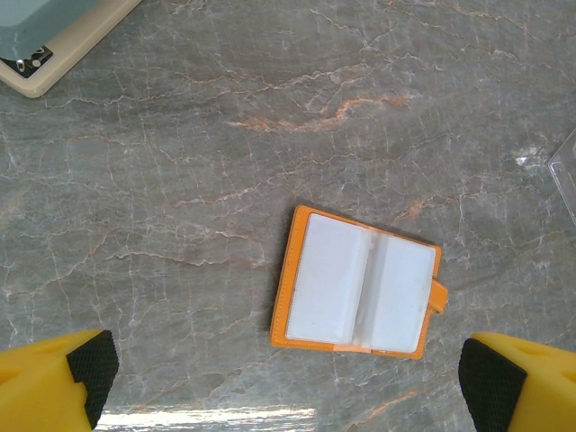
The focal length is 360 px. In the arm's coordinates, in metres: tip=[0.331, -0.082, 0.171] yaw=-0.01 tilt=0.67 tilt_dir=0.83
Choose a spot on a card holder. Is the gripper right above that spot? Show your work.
Card holder: pixel (358, 290)
Where the gripper would land: (179, 276)
Offset right in the image ≈ 0.139 m
Offset up in the image ≈ -0.021 m
Image right, in the arm's axes = (cos(yaw), sin(yaw)) = (cos(-0.01), sin(-0.01)) = (1.000, -0.010)
Image up, in the arm's axes = (-sin(yaw), cos(yaw)) = (0.010, 1.000)
Move = offset right × image right + offset up × image up = 0.139 × (1.000, -0.010) + (-0.021) × (0.010, 1.000) = (0.139, -0.022) m
Goal = tip + move = (0.331, -0.082) + (0.139, -0.022) = (0.470, -0.104) m
Distance to move = √(0.139² + (-0.022)²) = 0.141 m
Lined up (within 0.02 m)? 0.141 ≥ 0.02, so no
